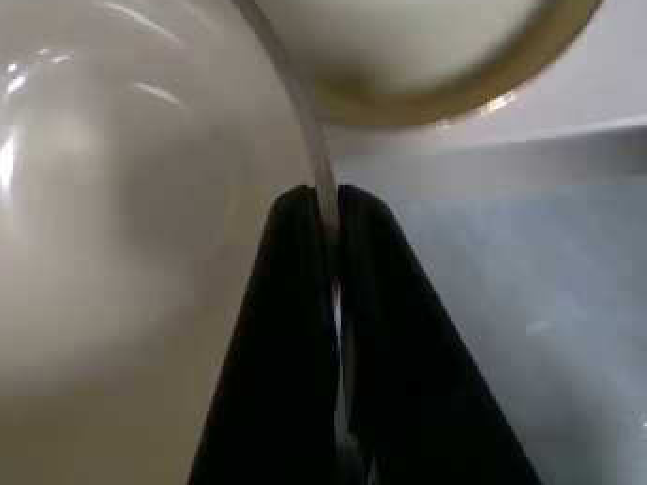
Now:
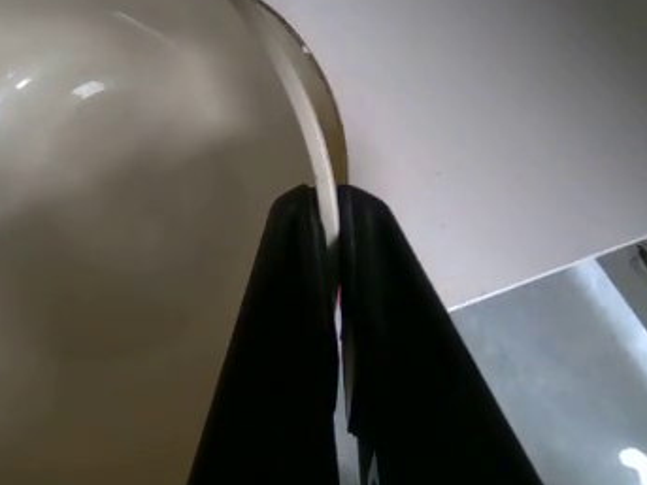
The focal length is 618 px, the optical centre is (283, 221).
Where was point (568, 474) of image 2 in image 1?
[619, 402]
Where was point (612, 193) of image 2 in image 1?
out of view
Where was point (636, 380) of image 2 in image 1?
out of view
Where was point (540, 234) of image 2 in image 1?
out of view
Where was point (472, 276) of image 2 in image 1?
out of view
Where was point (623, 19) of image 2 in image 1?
out of view
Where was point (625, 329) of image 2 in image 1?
out of view
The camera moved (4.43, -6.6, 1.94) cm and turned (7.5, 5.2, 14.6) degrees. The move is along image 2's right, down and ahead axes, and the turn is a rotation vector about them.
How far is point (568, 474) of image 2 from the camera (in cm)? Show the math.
In image 1: (619, 402)
Lens distortion: small
Without the rotation = (619, 402) rotated by (-7.5, -5.2, -14.6) degrees = (605, 397)
Disparity in y = 397 - 474 = -77 px
Pixels from centre = 397 - 221 = 176 px
Depth = (focal length * move down - pixels from centre * move ahead) / disparity = (618 * (-6.6) - 176 * 1.94) / (-77) = (-4078.8 - 341.44) / (-77) = -4420.24 / (-77) = 57.4 cm
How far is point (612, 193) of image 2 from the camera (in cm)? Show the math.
In image 1: out of view, so can't triangulate
Estimated depth ≈ 20.3 cm
